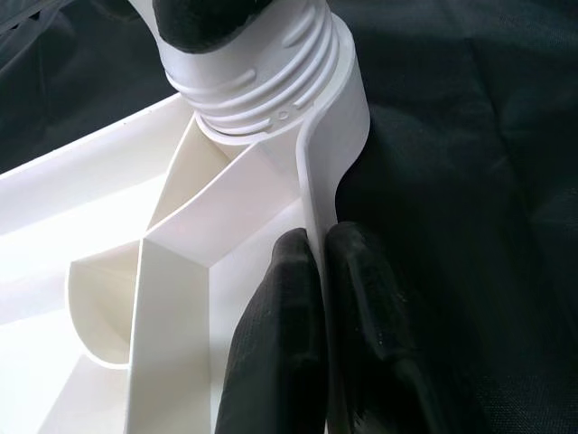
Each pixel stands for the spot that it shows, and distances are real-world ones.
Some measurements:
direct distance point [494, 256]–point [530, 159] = 0.034 meters
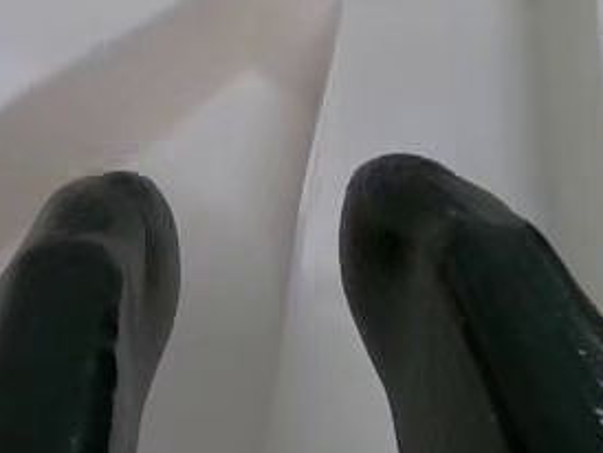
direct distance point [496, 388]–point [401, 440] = 0.027 meters
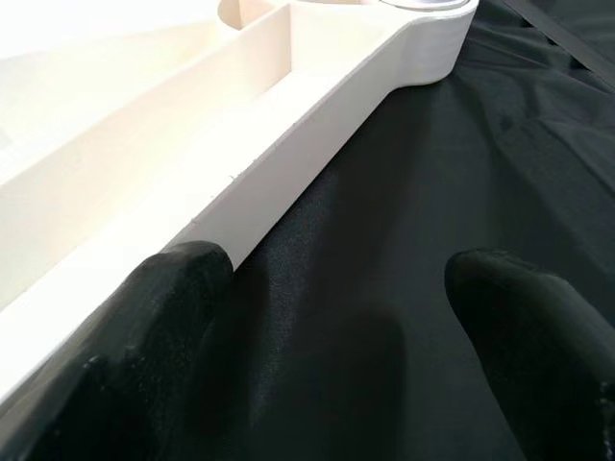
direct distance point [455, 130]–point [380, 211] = 0.087 meters
